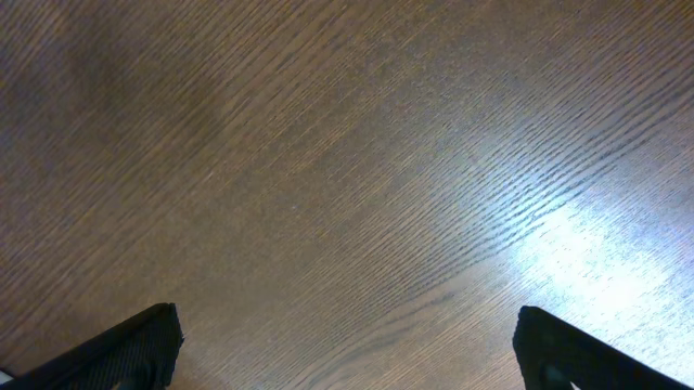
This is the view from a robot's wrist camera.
Check if point (x=458, y=364) is closer to camera than point (x=495, y=18).
no
Check if point (x=184, y=55) is closer to camera than point (x=35, y=348).
yes
Check if point (x=246, y=33) is closer to camera than point (x=40, y=309).
yes
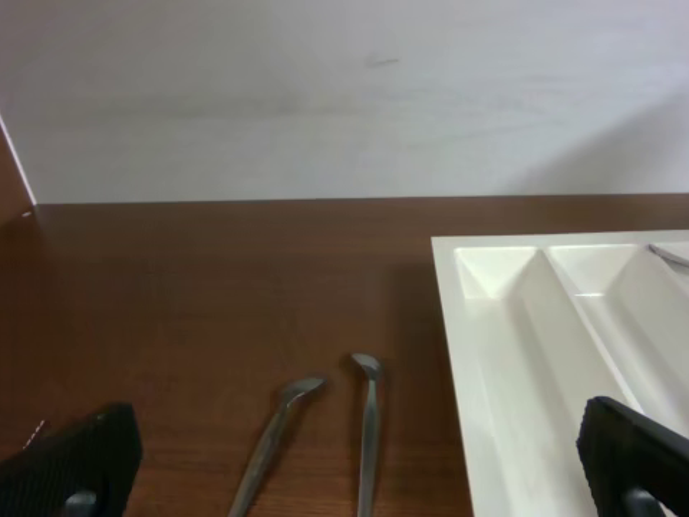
Check if point (x=201, y=263) is closer to camera than point (x=338, y=174).
yes
Check if point (x=174, y=138) is closer to camera than point (x=615, y=379).
no
Check if point (x=174, y=122) is closer to camera than point (x=264, y=399).
no
